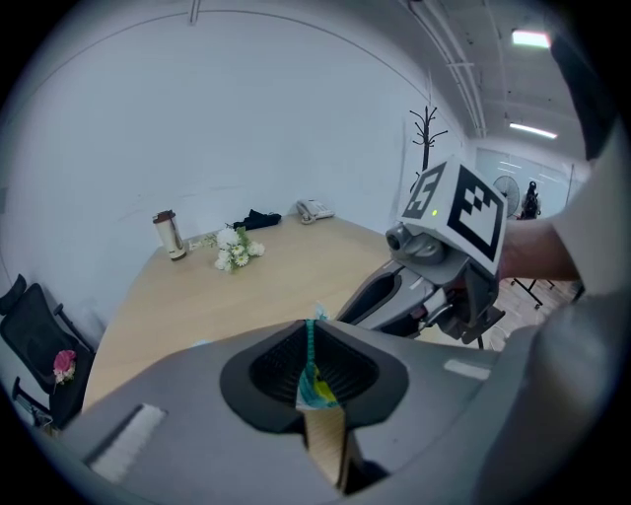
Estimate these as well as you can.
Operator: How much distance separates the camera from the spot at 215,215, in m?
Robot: 0.69 metres
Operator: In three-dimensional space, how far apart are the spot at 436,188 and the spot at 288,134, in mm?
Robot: 899 millimetres
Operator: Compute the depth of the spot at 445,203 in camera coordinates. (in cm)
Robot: 8 centimetres
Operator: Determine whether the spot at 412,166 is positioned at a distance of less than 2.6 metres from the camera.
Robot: yes
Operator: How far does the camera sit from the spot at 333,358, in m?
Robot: 0.08 metres
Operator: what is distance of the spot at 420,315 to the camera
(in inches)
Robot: 4 inches
